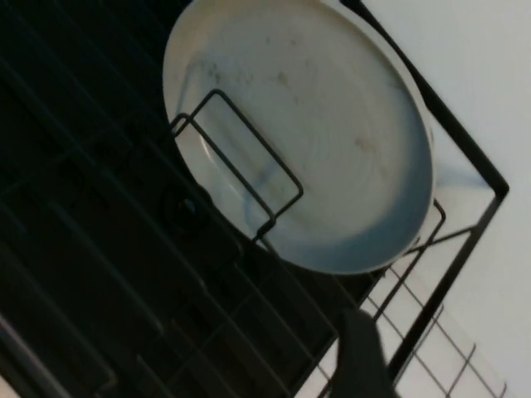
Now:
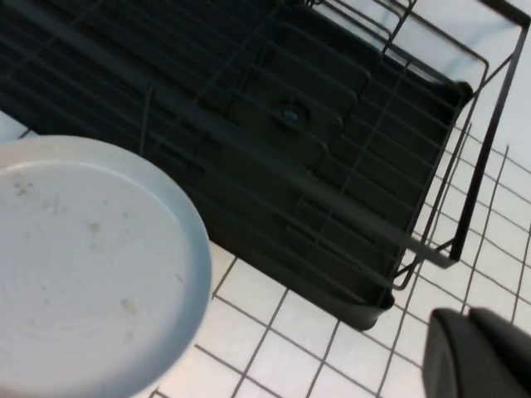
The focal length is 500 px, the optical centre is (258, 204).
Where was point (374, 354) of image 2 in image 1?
out of view
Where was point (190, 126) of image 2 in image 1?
[34, 197]
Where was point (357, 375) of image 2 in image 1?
out of view
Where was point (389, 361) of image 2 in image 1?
out of view
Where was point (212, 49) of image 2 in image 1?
[110, 97]
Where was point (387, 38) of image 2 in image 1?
hidden
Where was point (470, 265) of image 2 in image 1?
out of view
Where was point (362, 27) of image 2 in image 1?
hidden
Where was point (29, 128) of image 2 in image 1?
out of view
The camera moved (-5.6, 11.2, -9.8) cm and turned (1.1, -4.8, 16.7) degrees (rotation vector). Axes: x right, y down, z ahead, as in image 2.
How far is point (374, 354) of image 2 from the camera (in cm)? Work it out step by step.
In image 1: out of view, so can't triangulate
Depth: about 41.8 cm
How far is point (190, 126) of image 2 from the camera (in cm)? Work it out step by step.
In image 1: (34, 197)
Lens distortion: small
Corrected for the turn = (34, 197) rotated by (-1.1, 4.8, -16.7) degrees = (90, 263)
Disparity in y = 263 - 126 = 137 px
Pixels from centre = 263 - 204 = 59 px
Depth = (focal length * move down - pixels from centre * move ahead) / disparity = (500 * 11.2 - 59 * (-9.8)) / 137 = (5600 - (-578.2)) / 137 = 6178.2 / 137 = 45.1 cm
